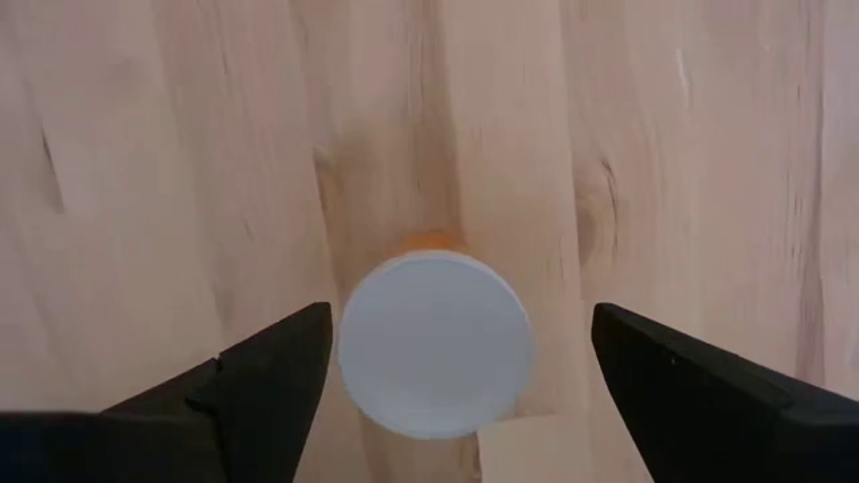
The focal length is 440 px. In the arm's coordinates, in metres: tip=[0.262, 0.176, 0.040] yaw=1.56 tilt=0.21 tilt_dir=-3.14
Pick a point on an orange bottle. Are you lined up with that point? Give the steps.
Orange bottle: at (435, 341)
Where the gripper would land: (469, 316)
Offset right in the image ≈ -0.009 m
Offset up in the image ≈ -0.002 m
Image right, in the arm's axes = (cos(yaw), sin(yaw)) = (cos(1.56), sin(1.56)) = (0.011, 1.000)
Image up, in the arm's axes = (-sin(yaw), cos(yaw)) = (-1.000, 0.011)
Move = offset right · image right + offset up · image up = -0.009 · (0.011, 1.000) + (-0.002) · (-1.000, 0.011) = (0.002, -0.009) m
Target = tip + move = (0.262, 0.176) + (0.002, -0.009) = (0.264, 0.167) m
Length of the move = √(0.002² + (-0.009)²) = 0.009 m
Lined up (within 0.02 m)? 0.009 < 0.02, so yes
